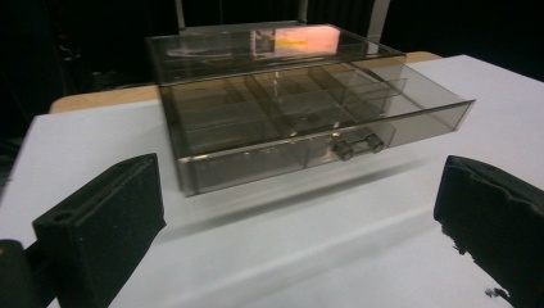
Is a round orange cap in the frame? No
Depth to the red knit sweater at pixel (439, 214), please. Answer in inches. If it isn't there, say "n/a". n/a
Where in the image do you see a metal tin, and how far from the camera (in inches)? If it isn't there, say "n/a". n/a
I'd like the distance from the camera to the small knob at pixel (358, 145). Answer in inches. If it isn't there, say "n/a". 7.4
